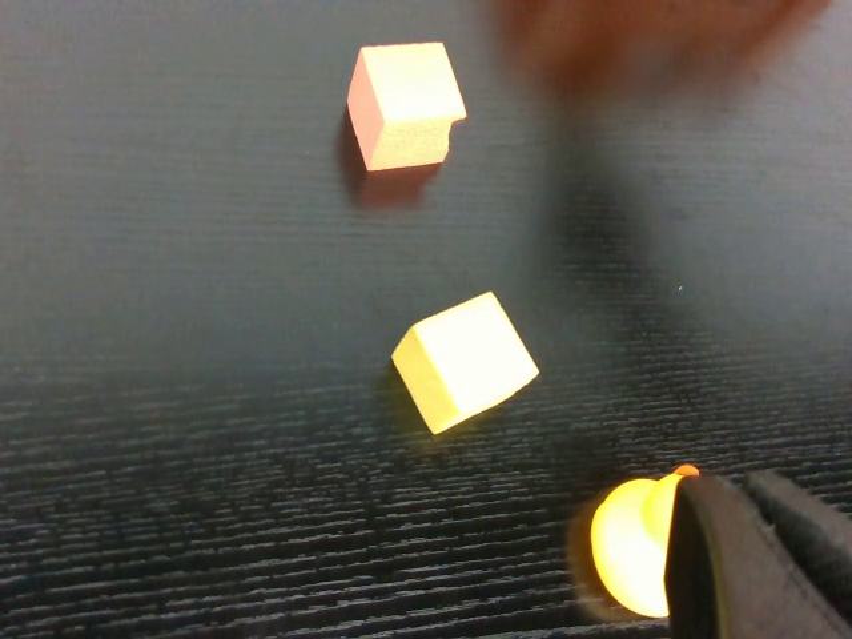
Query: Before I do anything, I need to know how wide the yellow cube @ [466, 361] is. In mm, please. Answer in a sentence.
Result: From the image, the width of the yellow cube @ [466, 361] is estimated at 50 mm.
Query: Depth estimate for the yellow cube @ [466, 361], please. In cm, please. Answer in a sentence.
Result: The yellow cube @ [466, 361] has a depth from the camera of 29.6 cm.
